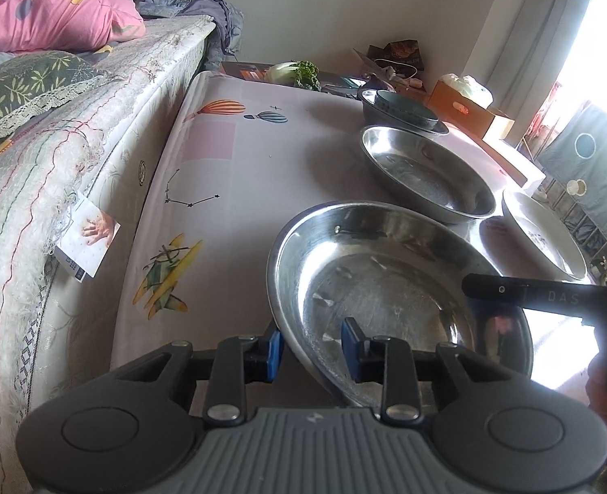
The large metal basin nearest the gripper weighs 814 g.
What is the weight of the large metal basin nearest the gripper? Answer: 814 g
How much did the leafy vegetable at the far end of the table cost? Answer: The photo can't show what the vegetable cost.
which one is more distant pixel x=371, y=31 or pixel x=538, y=289 Answer: Looks like pixel x=371, y=31.
Of pixel x=275, y=41 and the worktop at x=238, y=167, which lies nearer to the camera? Answer: It looks like the worktop at x=238, y=167 is nearer.
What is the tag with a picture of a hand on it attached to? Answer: The side of the mattress
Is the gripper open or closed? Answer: Open
Judging by depth only, is pixel x=265, y=320 nearer to the viewer than pixel x=441, y=44? Answer yes or no. Answer: yes
Camera distance of pixel x=326, y=332, in cm? Answer: It's about 16.5 centimeters away.
